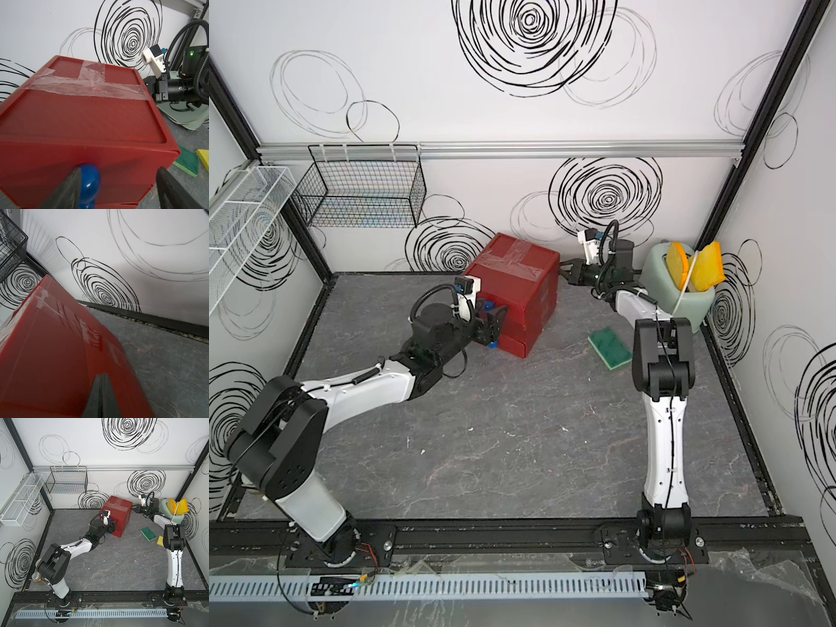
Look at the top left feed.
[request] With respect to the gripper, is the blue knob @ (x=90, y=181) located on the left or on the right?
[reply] left
